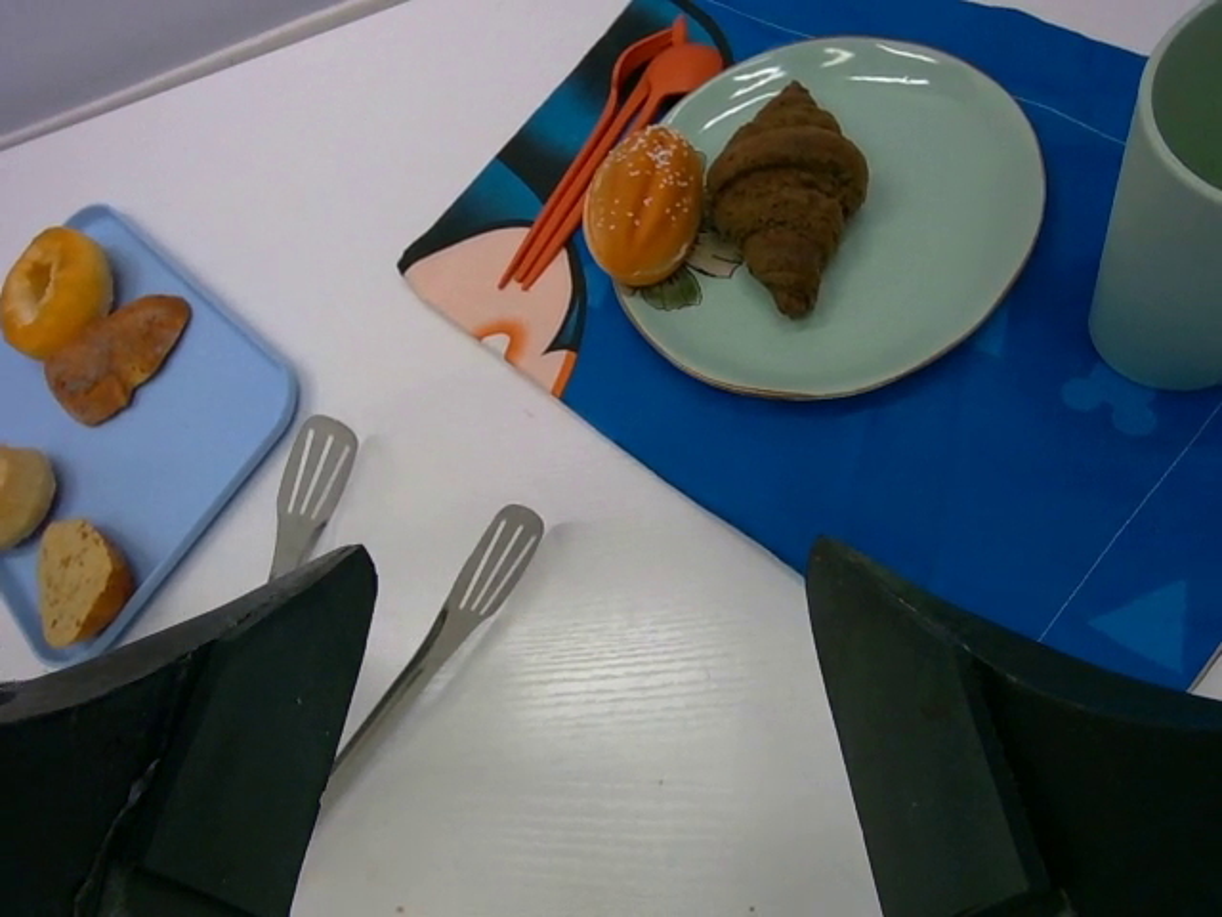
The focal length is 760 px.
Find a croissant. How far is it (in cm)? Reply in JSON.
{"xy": [783, 184], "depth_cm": 32.6}
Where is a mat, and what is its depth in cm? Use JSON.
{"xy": [917, 497], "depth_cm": 31.0}
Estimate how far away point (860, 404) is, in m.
0.330
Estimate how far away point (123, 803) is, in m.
0.076
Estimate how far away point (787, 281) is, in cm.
32.9
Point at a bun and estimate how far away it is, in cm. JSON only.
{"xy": [646, 199], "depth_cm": 33.8}
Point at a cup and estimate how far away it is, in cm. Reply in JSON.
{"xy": [1163, 211], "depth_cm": 21.6}
